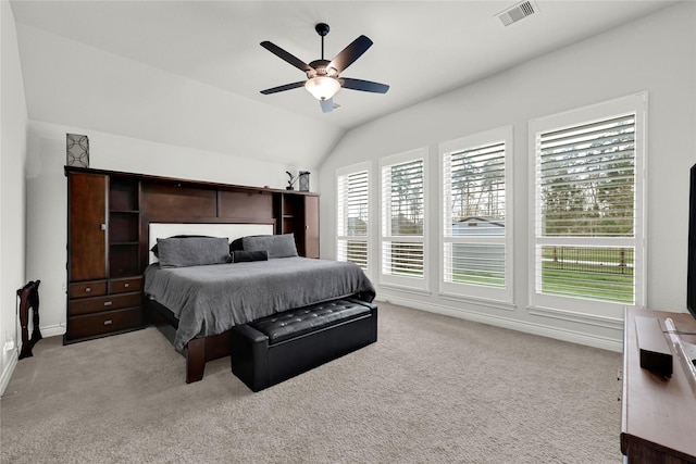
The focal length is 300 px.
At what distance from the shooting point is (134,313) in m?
3.60

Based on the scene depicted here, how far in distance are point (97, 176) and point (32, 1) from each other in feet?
5.14

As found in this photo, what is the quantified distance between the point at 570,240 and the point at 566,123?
122 cm

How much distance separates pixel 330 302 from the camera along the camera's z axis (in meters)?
3.11

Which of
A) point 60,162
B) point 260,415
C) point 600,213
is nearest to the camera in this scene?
point 260,415

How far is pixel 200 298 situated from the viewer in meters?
2.36

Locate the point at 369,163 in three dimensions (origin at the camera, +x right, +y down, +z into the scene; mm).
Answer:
(363, -1174, 5199)

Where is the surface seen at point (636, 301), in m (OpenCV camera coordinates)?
(2.62, 0.63, 2.76)

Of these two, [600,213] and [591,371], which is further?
[600,213]

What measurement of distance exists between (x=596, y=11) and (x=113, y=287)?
5554 mm

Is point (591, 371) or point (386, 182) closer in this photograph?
point (591, 371)

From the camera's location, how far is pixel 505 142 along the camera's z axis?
3.61 m

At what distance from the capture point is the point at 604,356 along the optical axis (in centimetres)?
275

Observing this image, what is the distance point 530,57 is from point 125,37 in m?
4.15

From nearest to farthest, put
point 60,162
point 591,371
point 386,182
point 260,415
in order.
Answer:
point 260,415
point 591,371
point 60,162
point 386,182

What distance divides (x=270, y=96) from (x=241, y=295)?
9.52 ft

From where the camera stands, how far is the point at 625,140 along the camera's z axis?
2838 millimetres

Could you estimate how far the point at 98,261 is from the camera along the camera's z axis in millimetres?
3381

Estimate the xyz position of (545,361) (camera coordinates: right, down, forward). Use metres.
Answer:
(1.75, 1.15, 2.69)

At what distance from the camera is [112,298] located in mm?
3453

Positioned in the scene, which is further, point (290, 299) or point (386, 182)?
point (386, 182)

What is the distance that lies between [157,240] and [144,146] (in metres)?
1.37

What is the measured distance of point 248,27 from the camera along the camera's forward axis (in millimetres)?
2781
